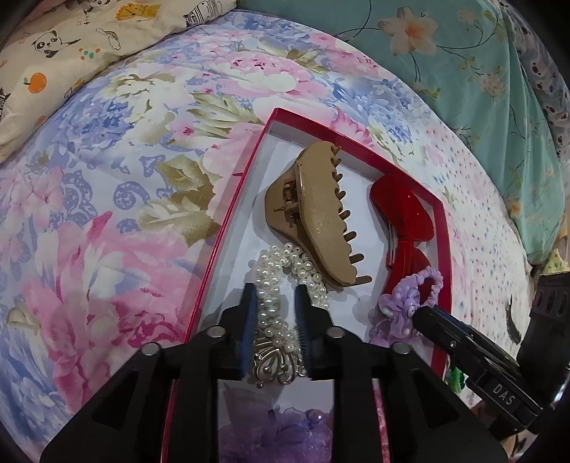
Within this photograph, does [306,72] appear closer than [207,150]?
No

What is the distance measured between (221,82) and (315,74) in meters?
0.14

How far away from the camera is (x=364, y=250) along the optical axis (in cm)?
17.0

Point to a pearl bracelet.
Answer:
[281, 285]

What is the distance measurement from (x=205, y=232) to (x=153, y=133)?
3.77 inches

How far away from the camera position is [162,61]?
179 millimetres

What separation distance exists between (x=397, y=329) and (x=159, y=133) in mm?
235

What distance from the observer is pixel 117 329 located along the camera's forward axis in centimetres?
9.5

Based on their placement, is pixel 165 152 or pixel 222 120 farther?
pixel 222 120

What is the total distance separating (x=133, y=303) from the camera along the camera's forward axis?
0.10 meters

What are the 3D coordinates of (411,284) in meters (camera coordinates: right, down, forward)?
(0.103, 0.038, 0.141)

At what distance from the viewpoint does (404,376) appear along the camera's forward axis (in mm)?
51

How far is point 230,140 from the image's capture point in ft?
0.54

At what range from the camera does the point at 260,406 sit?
0.343 ft

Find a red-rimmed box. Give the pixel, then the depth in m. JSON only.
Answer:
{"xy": [231, 209], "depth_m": 0.117}

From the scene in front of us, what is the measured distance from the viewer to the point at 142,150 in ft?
0.44

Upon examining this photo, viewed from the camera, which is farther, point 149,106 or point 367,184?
point 367,184

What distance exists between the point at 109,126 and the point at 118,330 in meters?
0.16

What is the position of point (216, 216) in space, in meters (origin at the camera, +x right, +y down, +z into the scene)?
(-0.038, -0.012, 0.140)
